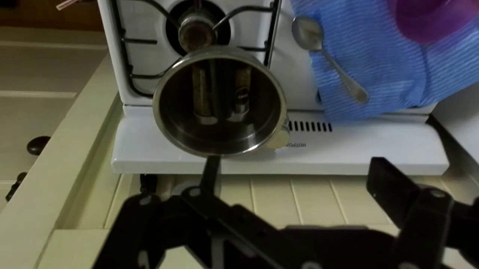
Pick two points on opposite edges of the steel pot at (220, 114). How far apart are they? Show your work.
Real size ≈ 16.8 cm
Edge pixels: (153, 108), (283, 93)
Apparent size = √((283 - 153)² + (108 - 93)²) = 131 px
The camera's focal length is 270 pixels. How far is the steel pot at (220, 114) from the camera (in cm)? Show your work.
Distance = focal length · real size / apparent size = 270 · 16.8 / 131 = 34.6 cm
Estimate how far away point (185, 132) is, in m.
0.412
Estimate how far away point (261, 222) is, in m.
0.091
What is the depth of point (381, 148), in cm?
49.7
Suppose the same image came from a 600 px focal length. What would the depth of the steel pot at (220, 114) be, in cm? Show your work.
Distance = focal length · real size / apparent size = 600 · 16.8 / 131 = 76.9 cm
